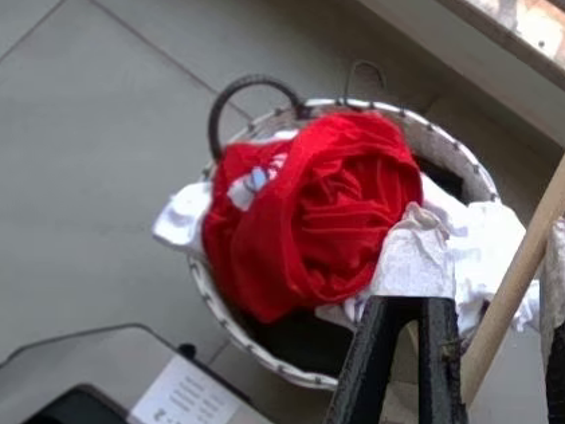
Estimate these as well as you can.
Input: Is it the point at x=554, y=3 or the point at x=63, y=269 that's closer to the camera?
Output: the point at x=554, y=3
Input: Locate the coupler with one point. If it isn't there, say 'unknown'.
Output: unknown
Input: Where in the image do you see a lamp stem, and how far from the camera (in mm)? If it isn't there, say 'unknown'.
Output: unknown
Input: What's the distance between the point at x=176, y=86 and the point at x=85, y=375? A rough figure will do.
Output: 556mm
